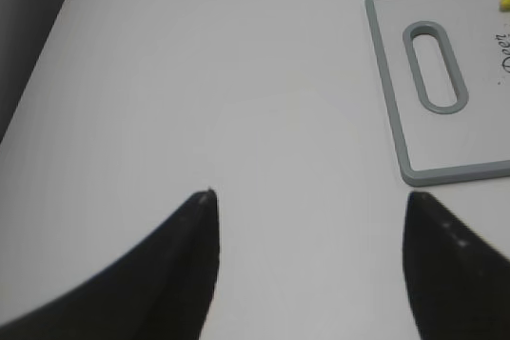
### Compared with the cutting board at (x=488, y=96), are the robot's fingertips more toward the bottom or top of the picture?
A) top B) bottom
B

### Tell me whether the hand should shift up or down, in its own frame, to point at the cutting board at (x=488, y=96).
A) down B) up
A

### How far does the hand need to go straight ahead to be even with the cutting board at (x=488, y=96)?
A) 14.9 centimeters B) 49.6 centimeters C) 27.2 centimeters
C

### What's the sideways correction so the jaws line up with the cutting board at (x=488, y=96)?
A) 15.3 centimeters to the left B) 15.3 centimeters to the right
B

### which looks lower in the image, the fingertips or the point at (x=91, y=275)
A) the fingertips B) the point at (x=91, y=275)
B

